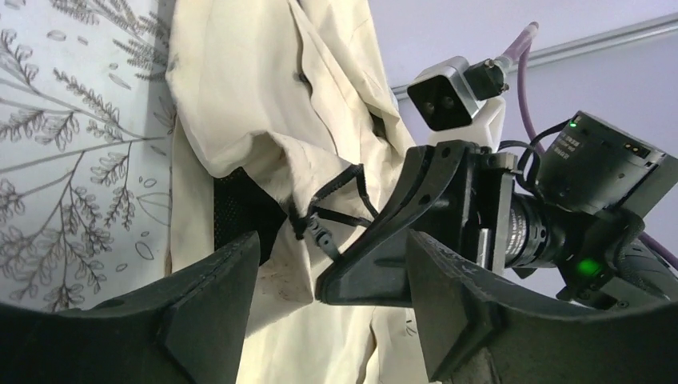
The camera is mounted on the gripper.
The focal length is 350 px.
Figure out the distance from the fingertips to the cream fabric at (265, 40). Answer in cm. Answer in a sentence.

Distance from the claw tips to the cream fabric at (265, 40) is estimated at 17.1 cm.

